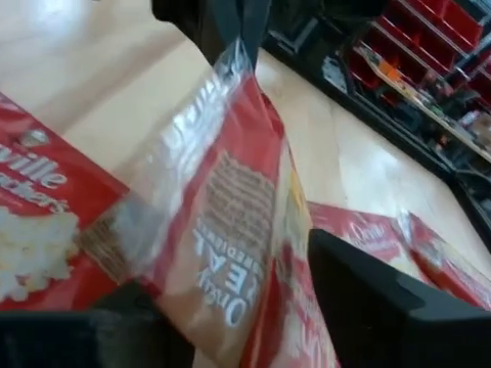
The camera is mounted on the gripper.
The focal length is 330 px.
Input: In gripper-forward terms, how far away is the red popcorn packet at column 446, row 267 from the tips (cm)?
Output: The red popcorn packet at column 446, row 267 is 18.5 centimetres ahead.
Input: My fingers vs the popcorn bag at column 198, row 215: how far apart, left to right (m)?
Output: 0.017 metres left or so.
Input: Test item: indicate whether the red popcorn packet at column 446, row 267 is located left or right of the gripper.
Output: Right, as far as I can tell.
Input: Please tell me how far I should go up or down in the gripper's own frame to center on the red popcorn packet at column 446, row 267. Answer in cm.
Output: It's 13.5 centimetres down.
